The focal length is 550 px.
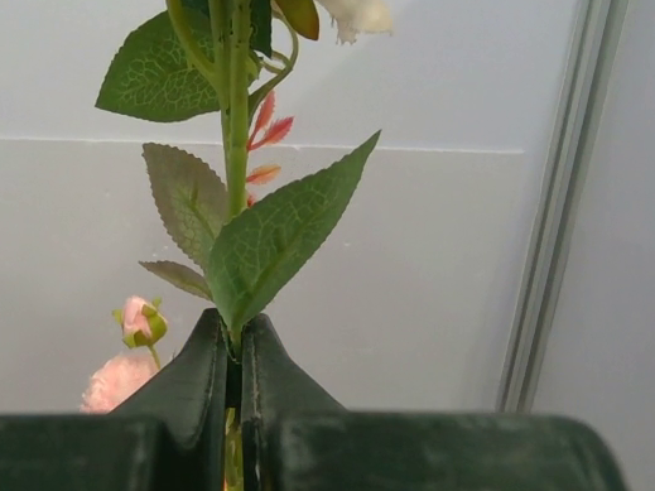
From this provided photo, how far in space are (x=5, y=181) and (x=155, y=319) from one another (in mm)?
333

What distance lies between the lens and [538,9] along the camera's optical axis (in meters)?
0.618

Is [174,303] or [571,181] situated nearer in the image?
[174,303]

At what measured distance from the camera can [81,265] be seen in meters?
0.565

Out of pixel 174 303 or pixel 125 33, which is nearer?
pixel 125 33

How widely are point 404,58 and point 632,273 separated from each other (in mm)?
317

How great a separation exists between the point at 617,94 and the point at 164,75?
1.965 feet

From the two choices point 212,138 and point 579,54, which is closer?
point 212,138

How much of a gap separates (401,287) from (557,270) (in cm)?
18.2

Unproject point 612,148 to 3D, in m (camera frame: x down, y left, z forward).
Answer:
(-0.101, -0.293, 0.618)

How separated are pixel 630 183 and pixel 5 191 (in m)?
0.638

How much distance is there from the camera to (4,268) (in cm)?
54.4

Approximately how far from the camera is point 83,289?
0.573 m

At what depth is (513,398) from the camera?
0.740 meters

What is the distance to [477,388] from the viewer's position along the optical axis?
0.744m

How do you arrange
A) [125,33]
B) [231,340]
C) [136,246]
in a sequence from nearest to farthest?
[231,340] → [125,33] → [136,246]

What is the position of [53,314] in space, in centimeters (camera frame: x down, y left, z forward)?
(7.8, 30.6, 57.1)

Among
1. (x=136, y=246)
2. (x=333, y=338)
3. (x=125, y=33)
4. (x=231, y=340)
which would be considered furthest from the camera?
(x=333, y=338)

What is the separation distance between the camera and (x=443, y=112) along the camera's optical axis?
62.4cm

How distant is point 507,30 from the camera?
616 millimetres

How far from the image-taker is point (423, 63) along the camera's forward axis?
603 mm

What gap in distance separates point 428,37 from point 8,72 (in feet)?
1.416

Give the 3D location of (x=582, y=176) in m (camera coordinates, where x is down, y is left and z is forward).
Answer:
(-0.077, -0.279, 0.655)
